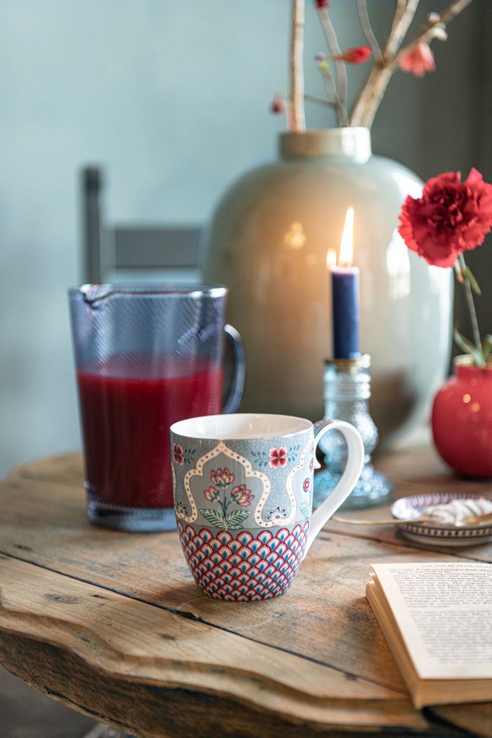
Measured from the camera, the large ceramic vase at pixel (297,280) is 1.071 metres away.
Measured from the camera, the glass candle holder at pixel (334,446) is 0.999 metres away.
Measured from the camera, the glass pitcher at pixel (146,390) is 0.934 metres away.
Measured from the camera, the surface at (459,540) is 0.895 metres away.
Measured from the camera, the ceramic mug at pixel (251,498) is 0.790 metres away.
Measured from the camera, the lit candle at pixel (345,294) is 0.981 metres away.
